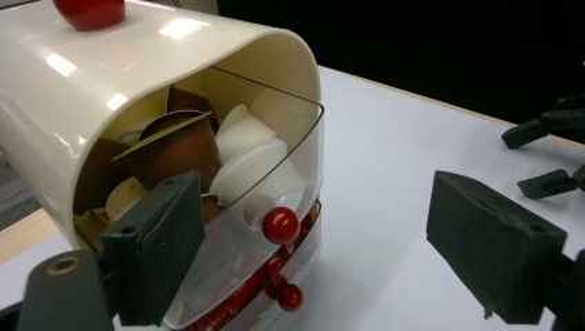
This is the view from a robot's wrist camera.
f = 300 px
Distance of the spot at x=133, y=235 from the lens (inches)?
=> 2.4 inches from the camera.
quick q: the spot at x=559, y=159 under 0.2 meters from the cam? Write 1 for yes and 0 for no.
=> 0
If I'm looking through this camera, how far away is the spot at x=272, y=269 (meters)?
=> Estimated at 0.177 meters.
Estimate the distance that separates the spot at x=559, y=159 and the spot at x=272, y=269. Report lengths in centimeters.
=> approx 36.9 centimeters
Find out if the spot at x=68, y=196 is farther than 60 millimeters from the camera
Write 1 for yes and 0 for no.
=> 1
